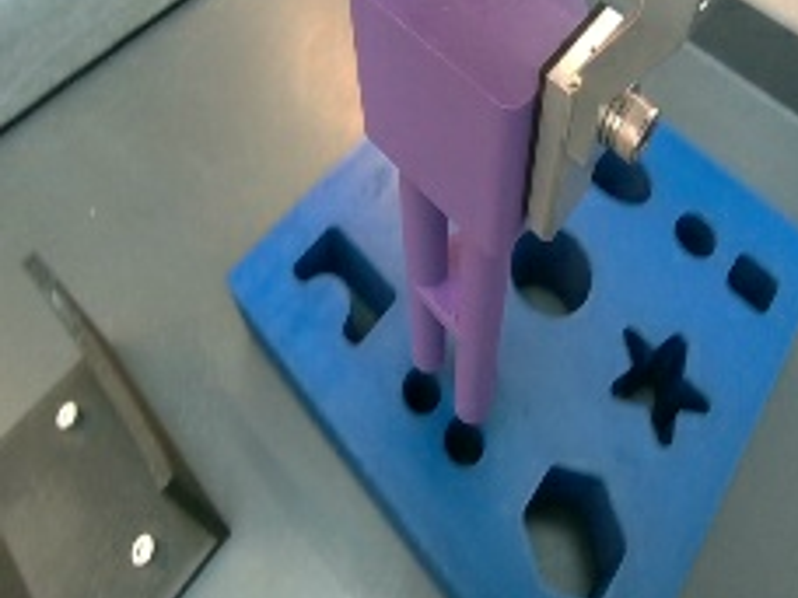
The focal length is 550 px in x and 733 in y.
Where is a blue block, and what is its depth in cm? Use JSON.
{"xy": [565, 452], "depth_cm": 23.6}
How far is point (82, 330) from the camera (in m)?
0.251
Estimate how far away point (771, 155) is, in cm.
37.1
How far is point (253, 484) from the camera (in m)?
0.277
